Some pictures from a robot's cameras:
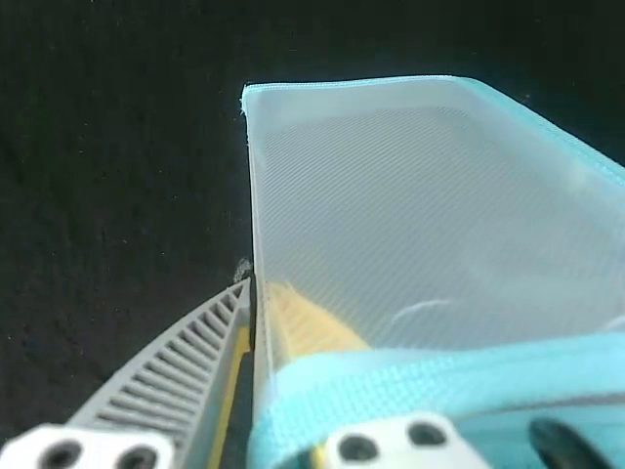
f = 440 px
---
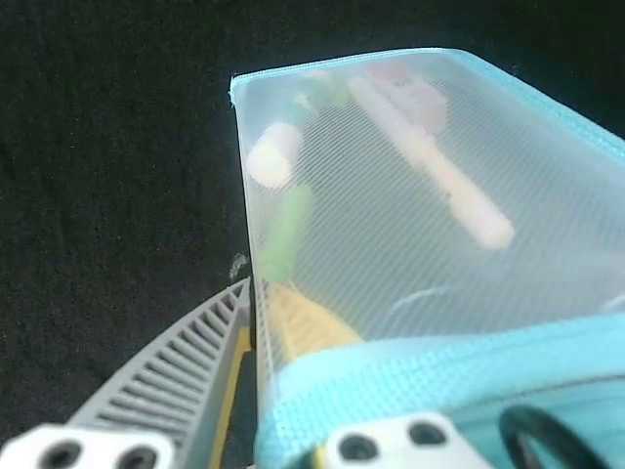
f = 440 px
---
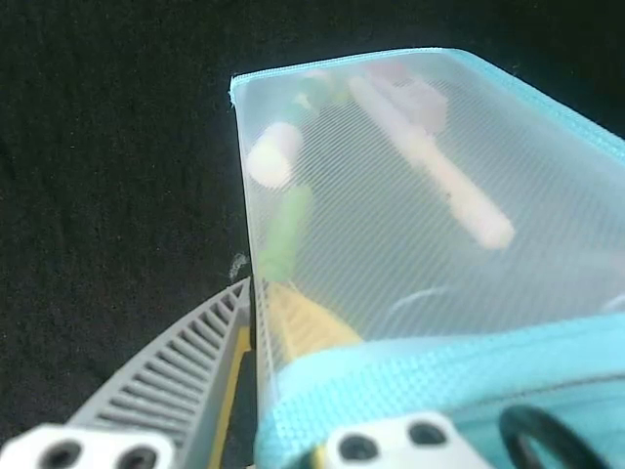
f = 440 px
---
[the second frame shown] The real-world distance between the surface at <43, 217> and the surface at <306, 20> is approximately 19.8 centimetres.
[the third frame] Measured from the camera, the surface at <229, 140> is 25.0 centimetres away.
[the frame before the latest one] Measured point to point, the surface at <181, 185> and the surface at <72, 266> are 8.4 centimetres apart.
